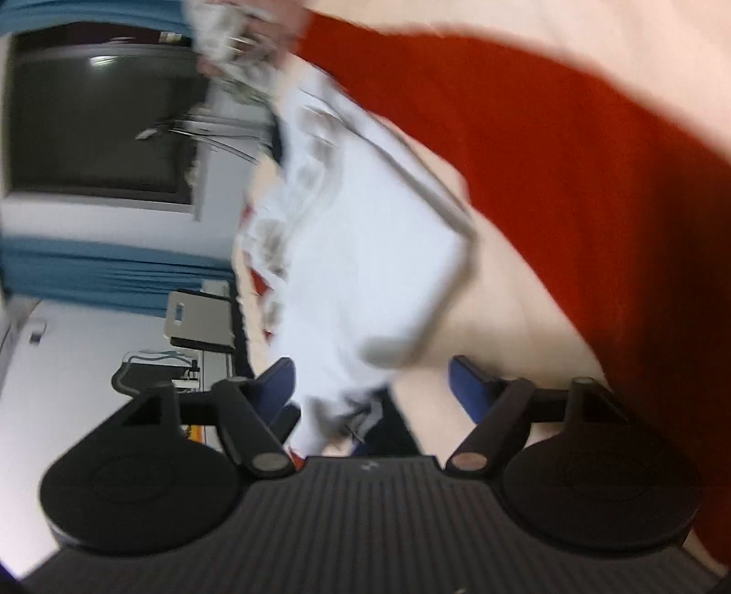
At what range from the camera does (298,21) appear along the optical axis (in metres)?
0.774

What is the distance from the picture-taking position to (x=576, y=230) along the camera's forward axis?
0.368 feet

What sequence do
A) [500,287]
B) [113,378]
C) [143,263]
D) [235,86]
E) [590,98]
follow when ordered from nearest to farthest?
[590,98] < [500,287] < [235,86] < [113,378] < [143,263]

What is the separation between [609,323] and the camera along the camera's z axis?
99mm

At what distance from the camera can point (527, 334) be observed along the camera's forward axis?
0.130 metres

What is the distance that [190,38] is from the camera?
1.158m

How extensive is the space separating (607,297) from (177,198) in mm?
2063

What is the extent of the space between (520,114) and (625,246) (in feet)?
0.262

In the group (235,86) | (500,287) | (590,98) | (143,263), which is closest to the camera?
(590,98)

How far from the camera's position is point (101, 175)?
1.409 metres

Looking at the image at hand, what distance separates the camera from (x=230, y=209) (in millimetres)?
1778

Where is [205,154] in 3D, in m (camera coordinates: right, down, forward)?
(-0.864, -0.676, 1.520)

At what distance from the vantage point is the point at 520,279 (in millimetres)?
135

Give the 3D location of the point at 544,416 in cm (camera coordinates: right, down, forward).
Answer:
(4.6, 3.6, 7.8)

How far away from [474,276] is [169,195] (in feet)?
6.574

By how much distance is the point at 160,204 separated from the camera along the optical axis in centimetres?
161.8

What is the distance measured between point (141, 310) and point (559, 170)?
90.72 inches

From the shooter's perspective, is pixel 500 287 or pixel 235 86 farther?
pixel 235 86

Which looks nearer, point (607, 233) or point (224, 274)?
point (607, 233)

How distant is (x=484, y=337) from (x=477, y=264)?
0.035 meters

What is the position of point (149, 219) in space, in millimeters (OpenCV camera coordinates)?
(-1291, -378, 1638)

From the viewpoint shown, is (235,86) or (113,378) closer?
(235,86)

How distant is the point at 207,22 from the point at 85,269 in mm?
1598
